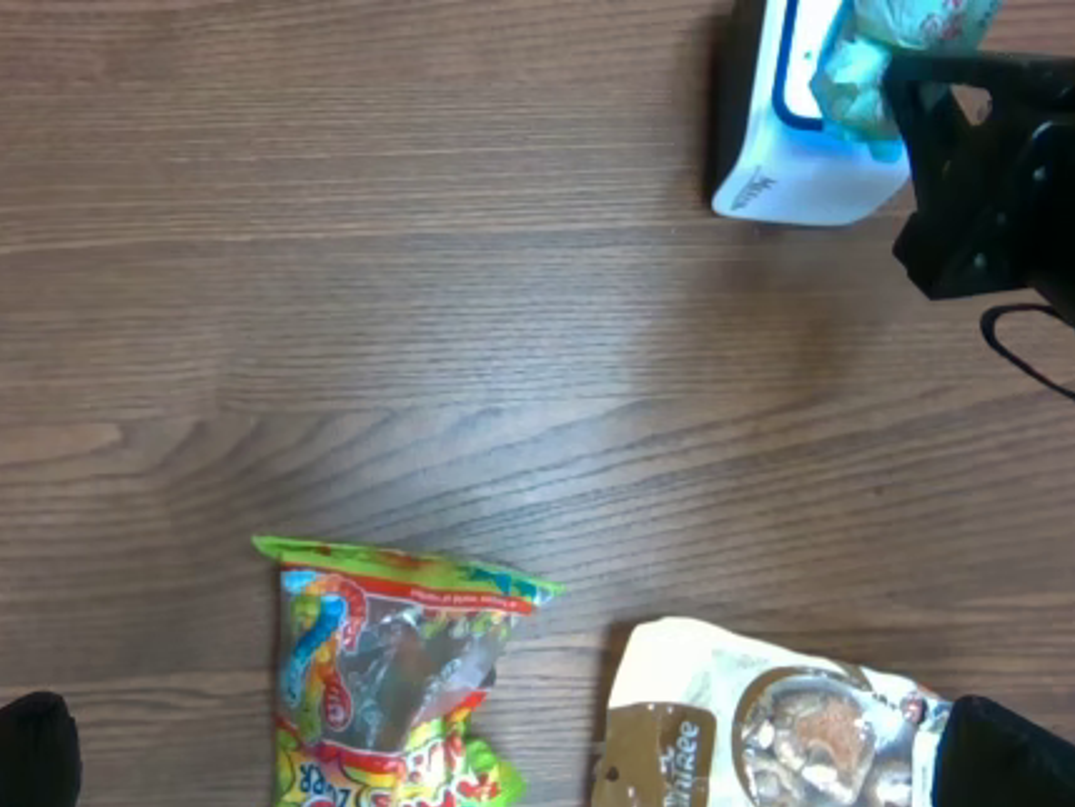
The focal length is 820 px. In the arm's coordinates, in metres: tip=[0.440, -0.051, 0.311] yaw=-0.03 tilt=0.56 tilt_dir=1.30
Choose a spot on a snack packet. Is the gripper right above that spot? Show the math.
Snack packet: pixel (399, 617)
Where the gripper would land: (401, 575)
Gap right in the image ≈ 0.000 m
Gap up in the image ≈ -0.019 m
Image right, in the arm's axes = (cos(yaw), sin(yaw)) = (cos(-0.03), sin(-0.03)) = (1.000, -0.030)
Image up, in the arm's axes = (-sin(yaw), cos(yaw)) = (0.030, 1.000)
Move = gap right × image right + gap up × image up = 0.000 × (1.000, -0.030) + (-0.019) × (0.030, 1.000) = (-0.001, -0.019) m
Goal = tip + move = (0.440, -0.051) + (-0.001, -0.019) = (0.439, -0.070) m
Distance to move = √((-0.001)² + (-0.019)²) = 0.019 m
Lined up (within 0.02 m)? 0.019 < 0.02, so yes
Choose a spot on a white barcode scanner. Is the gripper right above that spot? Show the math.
White barcode scanner: pixel (800, 176)
Where the gripper would land: (401, 575)
Gap right in the image ≈ 0.189 m
Gap up in the image ≈ 0.194 m
Image right, in the arm's axes = (cos(yaw), sin(yaw)) = (cos(-0.03), sin(-0.03)) = (1.000, -0.030)
Image up, in the arm's axes = (-sin(yaw), cos(yaw)) = (0.030, 1.000)
Move = gap right × image right + gap up × image up = 0.189 × (1.000, -0.030) + 0.194 × (0.030, 1.000) = (0.195, 0.188) m
Goal = tip + move = (0.440, -0.051) + (0.195, 0.188) = (0.635, 0.137) m
Distance to move = √(0.195² + 0.188²) = 0.271 m
Lined up (within 0.02 m)? 0.271 ≥ 0.02, so no
